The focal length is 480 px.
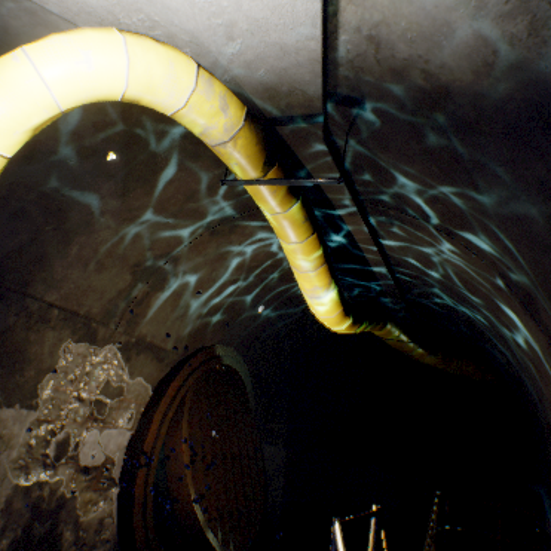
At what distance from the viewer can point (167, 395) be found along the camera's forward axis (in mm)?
6174

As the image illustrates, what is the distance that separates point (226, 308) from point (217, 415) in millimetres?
1583

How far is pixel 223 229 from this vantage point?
5.46m

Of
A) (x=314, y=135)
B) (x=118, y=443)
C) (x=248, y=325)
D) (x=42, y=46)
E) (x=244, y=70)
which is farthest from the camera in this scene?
(x=248, y=325)

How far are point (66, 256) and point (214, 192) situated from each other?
1572 millimetres

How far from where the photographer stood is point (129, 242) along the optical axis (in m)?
4.89

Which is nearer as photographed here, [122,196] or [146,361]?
[122,196]

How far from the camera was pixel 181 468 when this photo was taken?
5909 millimetres

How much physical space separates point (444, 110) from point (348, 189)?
1.62 metres

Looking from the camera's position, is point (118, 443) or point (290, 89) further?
point (118, 443)

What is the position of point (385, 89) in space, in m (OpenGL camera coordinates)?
(0.70, 1.21, -3.00)

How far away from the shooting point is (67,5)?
2.75 metres

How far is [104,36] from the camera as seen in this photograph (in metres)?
2.54

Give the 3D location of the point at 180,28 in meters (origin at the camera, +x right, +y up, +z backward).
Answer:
(-0.60, 1.54, -2.79)

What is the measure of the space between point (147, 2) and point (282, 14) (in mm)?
816

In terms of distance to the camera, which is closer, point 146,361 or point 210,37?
point 210,37

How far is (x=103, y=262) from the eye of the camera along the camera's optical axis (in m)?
4.81

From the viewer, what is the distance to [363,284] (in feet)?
22.9

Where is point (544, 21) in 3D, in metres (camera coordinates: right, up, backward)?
(1.14, 1.09, -1.98)

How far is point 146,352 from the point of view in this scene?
5.96 meters

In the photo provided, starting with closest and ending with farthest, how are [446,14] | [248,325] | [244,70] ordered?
1. [446,14]
2. [244,70]
3. [248,325]

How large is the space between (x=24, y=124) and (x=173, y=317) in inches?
153

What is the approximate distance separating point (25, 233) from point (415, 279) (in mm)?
4735
